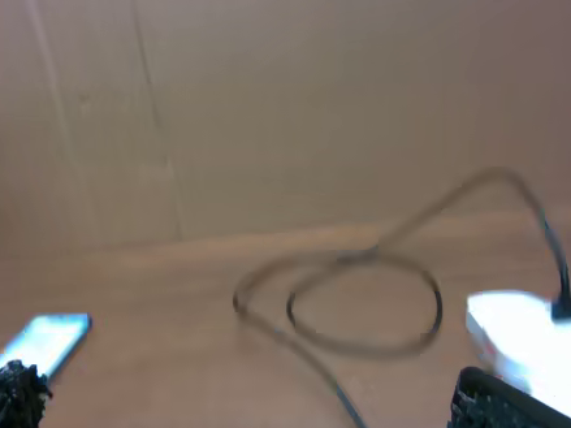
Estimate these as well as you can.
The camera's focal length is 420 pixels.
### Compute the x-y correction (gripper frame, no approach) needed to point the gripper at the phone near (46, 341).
8.6 inches left, then 8.7 inches down

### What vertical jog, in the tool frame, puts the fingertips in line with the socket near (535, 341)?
4.3 inches down

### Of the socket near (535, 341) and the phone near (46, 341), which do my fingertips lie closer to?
socket

